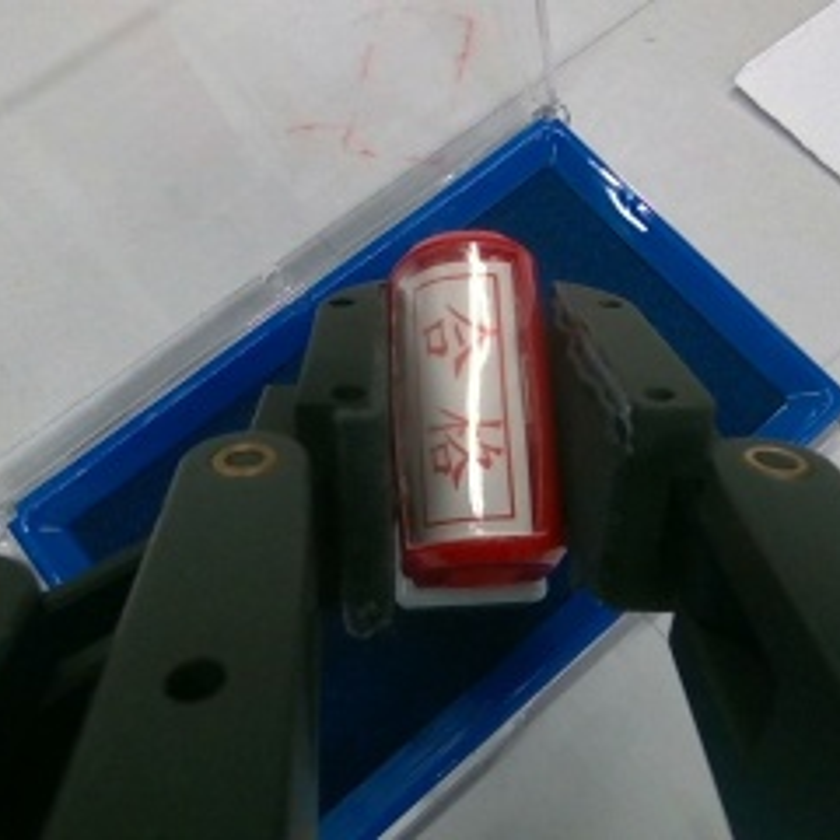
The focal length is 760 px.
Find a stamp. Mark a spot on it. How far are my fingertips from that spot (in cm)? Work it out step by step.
Where the fingertips would meet: at (450, 387), depth ≈ 10.8 cm
Stamp: at (474, 414), depth ≈ 10.2 cm
Forward = object depth - fingertip depth = 10.2 - 10.8 = -0.6 cm
Right of the fingertips ≈ 0.3 cm
Down from the fingertips ≈ 0.4 cm
Distance = √(forward² + right² + down²) = √((-0.6)² + 0.3² + 0.4²) = 0.8 cm
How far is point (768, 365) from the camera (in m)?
0.141
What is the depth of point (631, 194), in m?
0.151
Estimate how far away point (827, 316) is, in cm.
16.1
